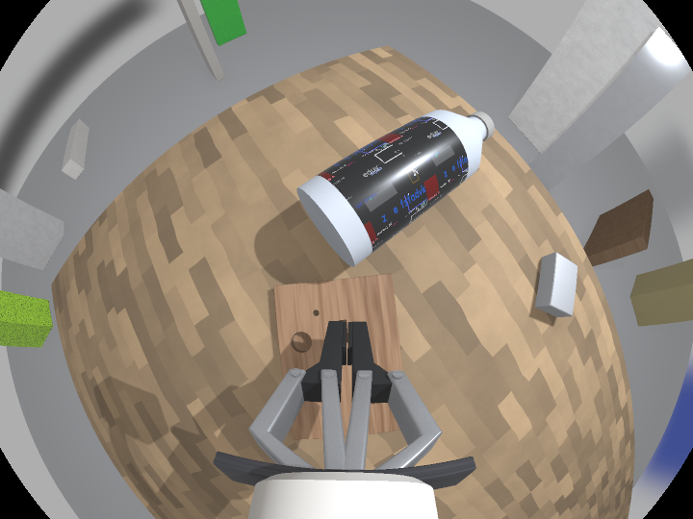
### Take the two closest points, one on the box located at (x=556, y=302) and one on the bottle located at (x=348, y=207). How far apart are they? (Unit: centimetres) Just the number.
11.5

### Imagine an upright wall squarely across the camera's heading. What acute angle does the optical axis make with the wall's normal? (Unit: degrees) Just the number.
77

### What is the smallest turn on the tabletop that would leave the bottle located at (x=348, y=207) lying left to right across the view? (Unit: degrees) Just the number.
38

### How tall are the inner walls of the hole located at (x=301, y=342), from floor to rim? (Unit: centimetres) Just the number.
0.9

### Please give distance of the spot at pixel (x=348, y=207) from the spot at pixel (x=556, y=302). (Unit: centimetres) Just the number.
20.8

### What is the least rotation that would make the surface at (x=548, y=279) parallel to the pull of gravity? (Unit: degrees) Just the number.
0

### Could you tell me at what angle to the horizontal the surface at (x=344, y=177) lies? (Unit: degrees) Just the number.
15

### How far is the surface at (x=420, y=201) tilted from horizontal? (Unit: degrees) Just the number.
60

